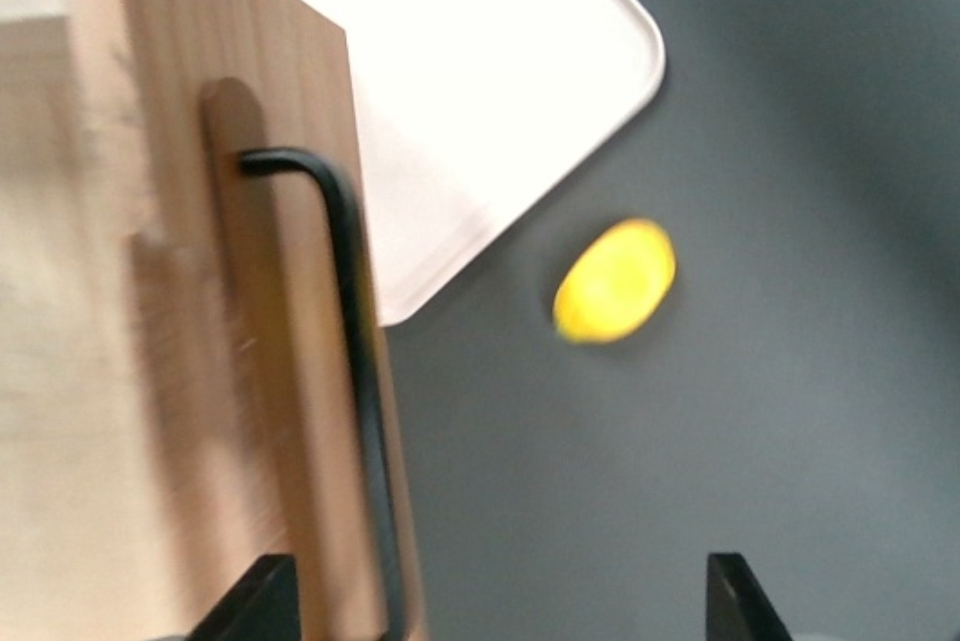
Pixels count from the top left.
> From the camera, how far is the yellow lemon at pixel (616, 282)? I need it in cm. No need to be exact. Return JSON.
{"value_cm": 42}
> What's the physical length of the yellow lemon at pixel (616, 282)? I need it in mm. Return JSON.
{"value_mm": 88}
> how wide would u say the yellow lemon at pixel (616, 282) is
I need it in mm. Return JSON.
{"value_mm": 54}
